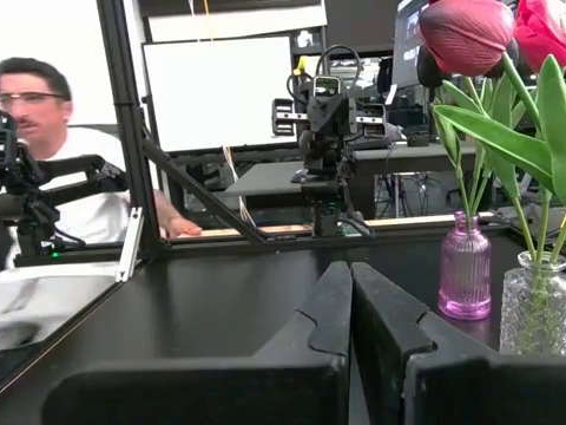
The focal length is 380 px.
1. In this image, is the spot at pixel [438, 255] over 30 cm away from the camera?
Yes.
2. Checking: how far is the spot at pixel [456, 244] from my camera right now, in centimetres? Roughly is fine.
45
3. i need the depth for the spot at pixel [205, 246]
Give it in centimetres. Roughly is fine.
81
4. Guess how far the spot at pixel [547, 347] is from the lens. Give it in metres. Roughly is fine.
0.28
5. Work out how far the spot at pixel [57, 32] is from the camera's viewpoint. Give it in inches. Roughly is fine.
107
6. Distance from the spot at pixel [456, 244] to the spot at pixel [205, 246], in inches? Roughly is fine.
20
